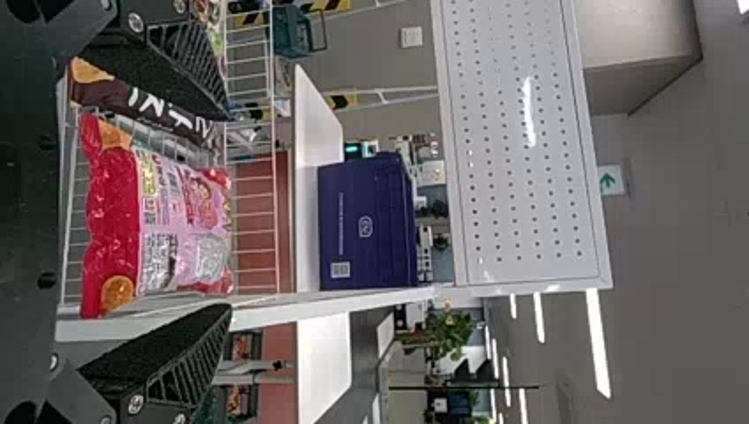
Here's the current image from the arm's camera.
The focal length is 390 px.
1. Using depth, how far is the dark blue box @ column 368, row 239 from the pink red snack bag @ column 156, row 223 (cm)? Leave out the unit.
101.0
